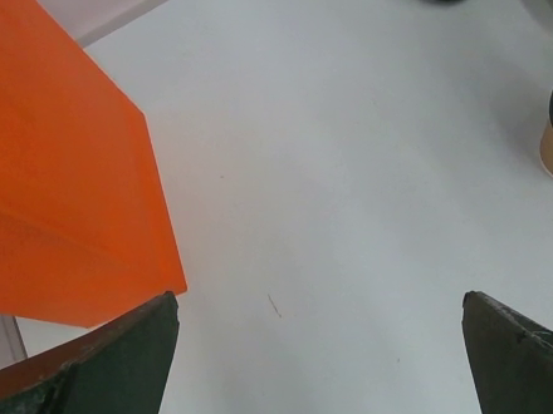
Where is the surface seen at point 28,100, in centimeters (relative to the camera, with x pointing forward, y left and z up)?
(31.7, 15.0, 6.4)

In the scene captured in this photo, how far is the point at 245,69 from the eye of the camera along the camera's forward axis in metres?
0.547

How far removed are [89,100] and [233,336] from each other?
0.771 ft

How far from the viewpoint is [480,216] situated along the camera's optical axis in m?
0.439

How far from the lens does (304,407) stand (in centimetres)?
41.8

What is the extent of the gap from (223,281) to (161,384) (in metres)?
0.339

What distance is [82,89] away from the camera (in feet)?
1.336

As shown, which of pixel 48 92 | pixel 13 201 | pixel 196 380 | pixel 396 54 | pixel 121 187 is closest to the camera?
pixel 13 201

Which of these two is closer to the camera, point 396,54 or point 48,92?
point 48,92

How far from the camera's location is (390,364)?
0.414m

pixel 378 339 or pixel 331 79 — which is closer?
pixel 378 339

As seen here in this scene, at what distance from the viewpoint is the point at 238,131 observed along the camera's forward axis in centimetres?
52.4

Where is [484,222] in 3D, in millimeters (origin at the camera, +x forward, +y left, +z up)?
(436, -191, -14)

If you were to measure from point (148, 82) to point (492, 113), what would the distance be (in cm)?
36.7

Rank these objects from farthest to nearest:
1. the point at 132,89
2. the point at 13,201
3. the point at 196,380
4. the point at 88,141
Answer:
the point at 132,89 → the point at 196,380 → the point at 88,141 → the point at 13,201

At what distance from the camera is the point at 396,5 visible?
0.532 meters

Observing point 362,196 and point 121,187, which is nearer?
point 121,187

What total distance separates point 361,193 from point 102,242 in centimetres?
23.9

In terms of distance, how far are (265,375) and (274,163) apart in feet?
0.679

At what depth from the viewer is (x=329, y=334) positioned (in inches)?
17.08

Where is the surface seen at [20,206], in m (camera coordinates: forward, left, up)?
(0.275, 0.136, 0.000)

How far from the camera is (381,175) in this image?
0.474 metres

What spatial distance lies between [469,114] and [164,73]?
0.332 m
